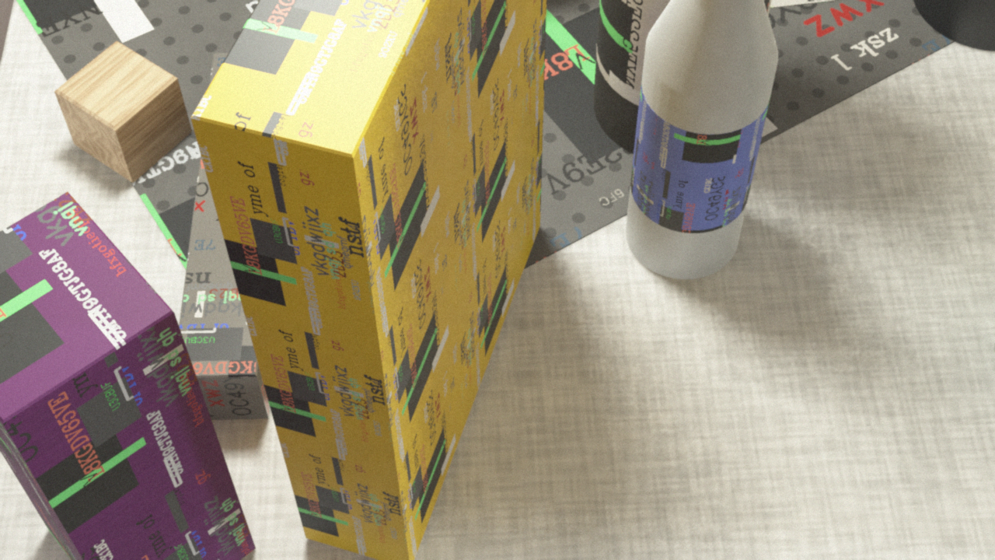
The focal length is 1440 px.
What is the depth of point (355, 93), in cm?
42.9
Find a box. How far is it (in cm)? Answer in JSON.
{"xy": [106, 401], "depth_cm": 50.9}
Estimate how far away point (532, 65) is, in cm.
63.9
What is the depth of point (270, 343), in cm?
52.3
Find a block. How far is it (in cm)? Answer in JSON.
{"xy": [124, 110], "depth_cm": 75.5}
